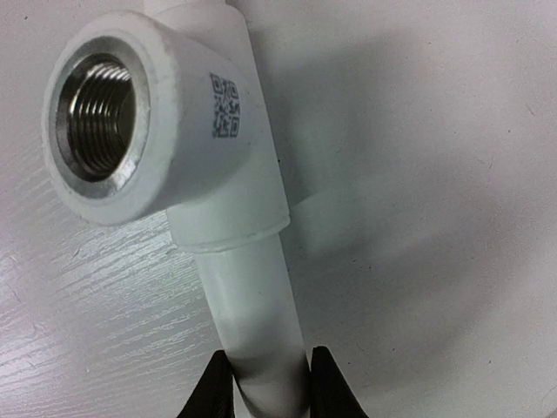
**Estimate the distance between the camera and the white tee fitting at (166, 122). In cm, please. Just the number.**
4.0

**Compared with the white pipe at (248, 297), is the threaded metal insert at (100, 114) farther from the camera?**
no

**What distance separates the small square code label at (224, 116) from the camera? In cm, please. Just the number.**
5.2

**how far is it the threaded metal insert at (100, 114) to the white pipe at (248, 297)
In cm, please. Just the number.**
5.7

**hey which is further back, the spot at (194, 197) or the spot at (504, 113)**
spot at (504, 113)

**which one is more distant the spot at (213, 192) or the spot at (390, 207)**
spot at (390, 207)

